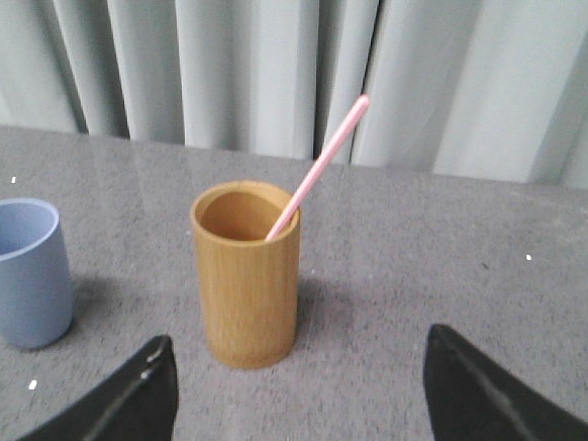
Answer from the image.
Question: If this photo were rotated 90 degrees clockwise, would the blue cup end up nearer the bottom or top?
A) bottom
B) top
Answer: B

Question: Which answer, left or right, is the mistaken side of the gripper where the blue cup sits in the camera view?
A) right
B) left
Answer: A

